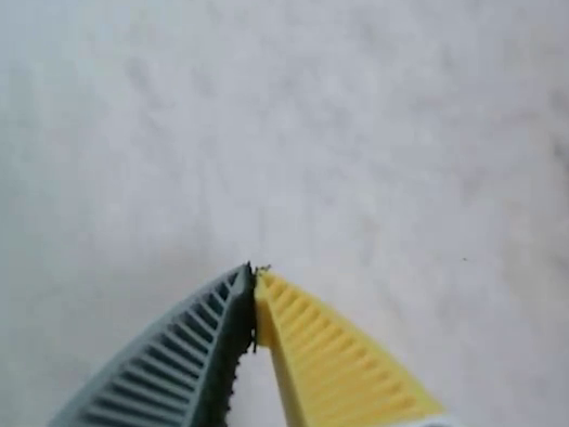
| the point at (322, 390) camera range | 0.091 meters |
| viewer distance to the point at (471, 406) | 0.140 meters |
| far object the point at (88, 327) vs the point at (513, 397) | the point at (88, 327) |
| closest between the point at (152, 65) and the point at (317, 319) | the point at (317, 319) |
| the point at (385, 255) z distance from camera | 0.153 meters |
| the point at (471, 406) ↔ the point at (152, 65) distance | 0.156 meters |
